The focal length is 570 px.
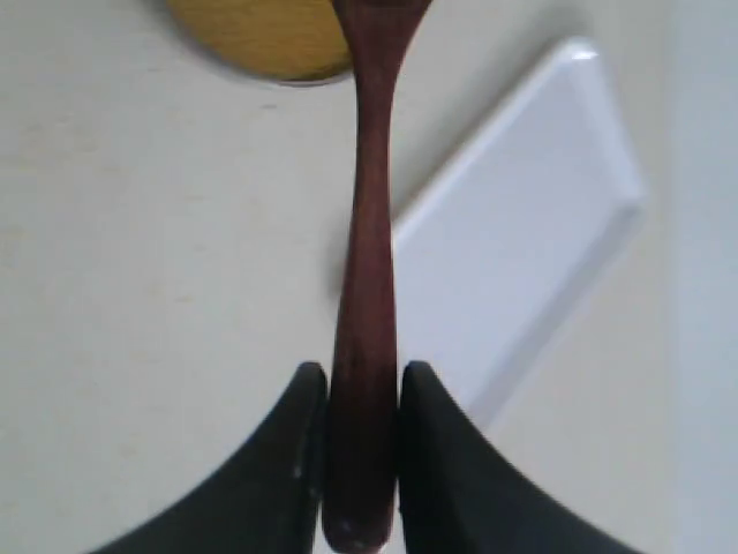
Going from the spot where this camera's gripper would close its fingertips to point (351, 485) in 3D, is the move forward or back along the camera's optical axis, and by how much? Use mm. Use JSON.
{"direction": "back", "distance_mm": 20}

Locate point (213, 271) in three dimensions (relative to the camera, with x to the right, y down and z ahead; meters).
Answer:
(-0.079, 0.010, 0.293)

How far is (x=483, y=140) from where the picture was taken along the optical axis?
0.372 metres

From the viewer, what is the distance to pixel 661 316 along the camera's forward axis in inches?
22.60

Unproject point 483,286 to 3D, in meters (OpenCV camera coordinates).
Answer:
(0.085, 0.025, 0.410)

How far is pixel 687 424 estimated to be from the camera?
62.4 centimetres

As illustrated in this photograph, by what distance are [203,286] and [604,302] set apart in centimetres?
36.8

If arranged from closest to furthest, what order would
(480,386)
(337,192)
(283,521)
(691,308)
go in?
(283,521)
(337,192)
(480,386)
(691,308)

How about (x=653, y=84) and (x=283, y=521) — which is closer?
(x=283, y=521)

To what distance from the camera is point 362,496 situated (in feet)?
0.326

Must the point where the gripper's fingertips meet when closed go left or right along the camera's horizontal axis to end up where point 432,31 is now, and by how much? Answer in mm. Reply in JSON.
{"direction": "right", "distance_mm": 40}

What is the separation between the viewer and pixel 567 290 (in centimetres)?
46.9

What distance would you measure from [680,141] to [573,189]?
0.140m

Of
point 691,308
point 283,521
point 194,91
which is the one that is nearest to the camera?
point 283,521

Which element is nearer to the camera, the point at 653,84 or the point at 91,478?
the point at 91,478

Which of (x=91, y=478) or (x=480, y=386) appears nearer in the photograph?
(x=91, y=478)

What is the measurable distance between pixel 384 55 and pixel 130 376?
0.224 m

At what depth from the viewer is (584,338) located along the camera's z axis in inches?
19.78

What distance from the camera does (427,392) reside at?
10.1cm

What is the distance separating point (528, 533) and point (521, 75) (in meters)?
0.367

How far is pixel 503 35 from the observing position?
1.208ft

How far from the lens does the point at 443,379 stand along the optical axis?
407 millimetres

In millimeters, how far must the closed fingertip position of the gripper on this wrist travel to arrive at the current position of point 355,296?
27

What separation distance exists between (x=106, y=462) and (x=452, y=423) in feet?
0.812

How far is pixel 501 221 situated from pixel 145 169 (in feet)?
0.796

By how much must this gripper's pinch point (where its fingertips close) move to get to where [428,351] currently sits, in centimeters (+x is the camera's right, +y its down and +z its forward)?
(4.3, 3.6, 27.2)

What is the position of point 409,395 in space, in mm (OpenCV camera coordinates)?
(8, 25, 101)
